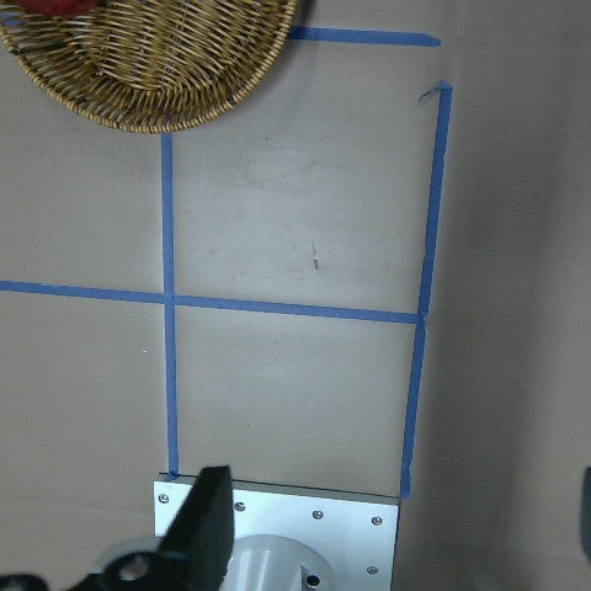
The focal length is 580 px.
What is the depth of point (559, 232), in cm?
47.6
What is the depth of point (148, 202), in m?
0.490
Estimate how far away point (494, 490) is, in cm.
54.1
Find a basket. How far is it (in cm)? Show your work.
Location: (143, 67)
Edges: (21, 66), (269, 66)
Size in the image = 269 - 21 = 248 px
True size ≈ 18.8 cm
Depth = focal length · true size / size in the image = 580 · 18.8 / 248 = 44.0 cm
